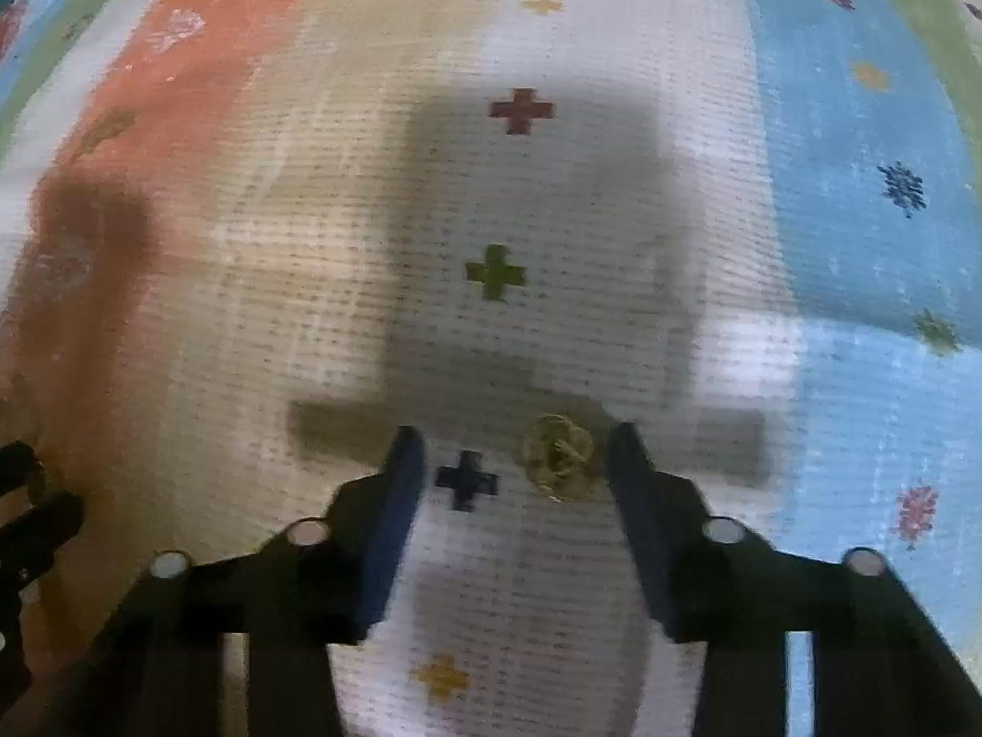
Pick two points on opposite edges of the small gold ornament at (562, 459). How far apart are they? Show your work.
Real size ~ 2.2 cm
Endpoints: (562, 415), (562, 501)
Apparent size = 501 - 415 = 86 px
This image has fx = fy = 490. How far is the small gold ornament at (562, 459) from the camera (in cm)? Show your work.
Depth = focal length * real size / apparent size = 490 * 2.2 / 86 = 12.5 cm
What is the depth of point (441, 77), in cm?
15.0
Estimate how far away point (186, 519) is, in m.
0.115
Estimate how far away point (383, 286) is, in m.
0.131
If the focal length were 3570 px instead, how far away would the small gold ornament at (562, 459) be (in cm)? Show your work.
Depth = focal length * real size / apparent size = 3570 * 2.2 / 86 = 91.3 cm
